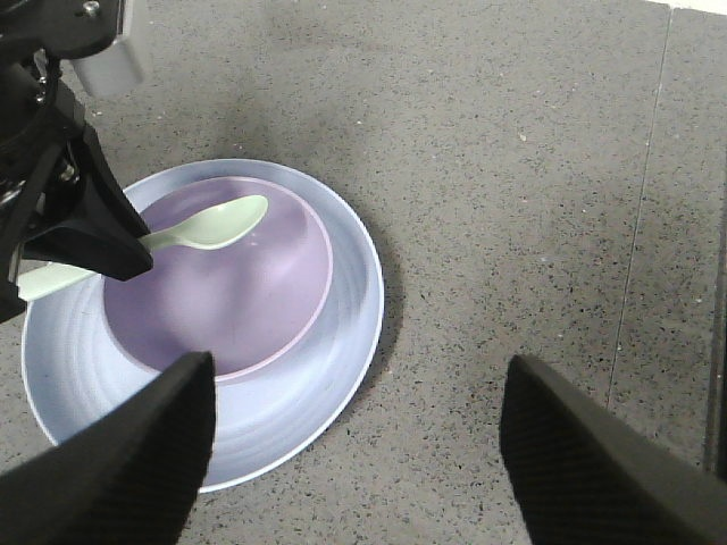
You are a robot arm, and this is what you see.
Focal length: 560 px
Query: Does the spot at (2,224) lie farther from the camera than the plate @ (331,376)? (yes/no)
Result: No
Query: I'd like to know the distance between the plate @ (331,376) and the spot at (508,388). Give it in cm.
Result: 23.9 centimeters
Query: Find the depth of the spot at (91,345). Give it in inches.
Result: 14.0 inches
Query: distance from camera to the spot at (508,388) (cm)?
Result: 10.8 centimeters
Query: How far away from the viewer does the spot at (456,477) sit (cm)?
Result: 31.5 centimeters
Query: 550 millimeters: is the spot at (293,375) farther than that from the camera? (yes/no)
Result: No
